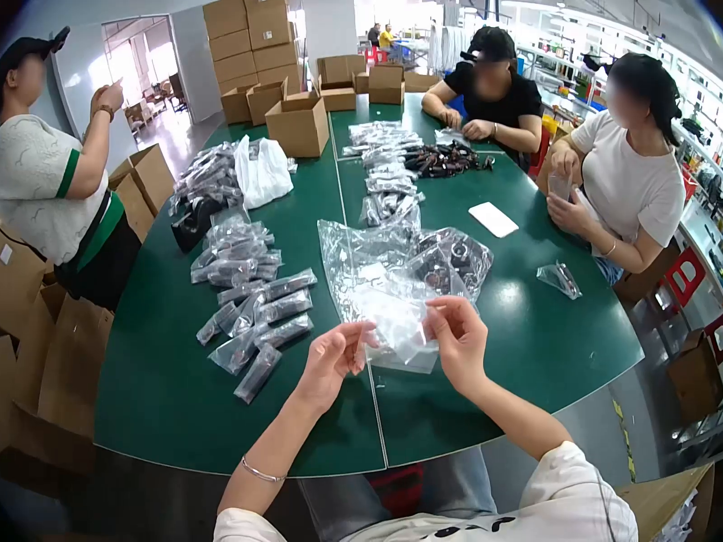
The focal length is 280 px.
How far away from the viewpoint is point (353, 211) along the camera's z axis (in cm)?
63.7

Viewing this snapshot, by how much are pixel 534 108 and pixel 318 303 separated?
43.80 inches

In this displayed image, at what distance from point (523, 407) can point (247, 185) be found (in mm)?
736

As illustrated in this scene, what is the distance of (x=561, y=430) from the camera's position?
26.1cm

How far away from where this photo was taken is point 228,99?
103.0 centimetres

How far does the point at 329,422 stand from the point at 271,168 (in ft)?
2.00

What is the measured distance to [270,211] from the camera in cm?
68.7

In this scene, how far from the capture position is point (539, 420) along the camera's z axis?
0.27m

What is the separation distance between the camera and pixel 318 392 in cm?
31.2

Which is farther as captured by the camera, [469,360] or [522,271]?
[522,271]

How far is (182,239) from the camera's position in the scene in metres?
0.56

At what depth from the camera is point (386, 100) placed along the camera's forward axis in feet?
3.77

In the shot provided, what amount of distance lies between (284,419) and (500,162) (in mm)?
886

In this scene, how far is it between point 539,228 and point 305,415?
0.65m

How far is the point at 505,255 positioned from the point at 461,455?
1.366 ft

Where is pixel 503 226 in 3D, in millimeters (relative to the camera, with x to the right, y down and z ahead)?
(330, -104, 582)

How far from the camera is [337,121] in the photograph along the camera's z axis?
1044 mm

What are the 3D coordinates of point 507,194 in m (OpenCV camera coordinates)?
(0.403, -0.214, 0.669)

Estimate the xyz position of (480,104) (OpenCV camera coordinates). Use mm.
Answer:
(521, -738, 977)
